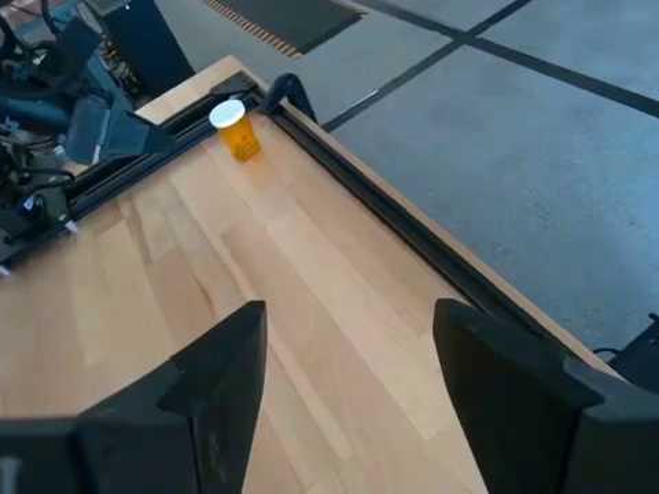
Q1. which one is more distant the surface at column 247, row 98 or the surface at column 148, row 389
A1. The surface at column 247, row 98 is further.

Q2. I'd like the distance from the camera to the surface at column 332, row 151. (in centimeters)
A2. The camera is 53.0 cm from the surface at column 332, row 151.

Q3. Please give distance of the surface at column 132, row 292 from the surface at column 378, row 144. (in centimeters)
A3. approx 137.4 cm

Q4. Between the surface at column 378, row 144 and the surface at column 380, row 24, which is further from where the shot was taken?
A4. The surface at column 380, row 24, by depth.

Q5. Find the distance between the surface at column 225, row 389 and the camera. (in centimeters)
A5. Roughly 6.9 cm from the viewpoint.

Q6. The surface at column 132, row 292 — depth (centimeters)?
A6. Depth: 49.8 cm.

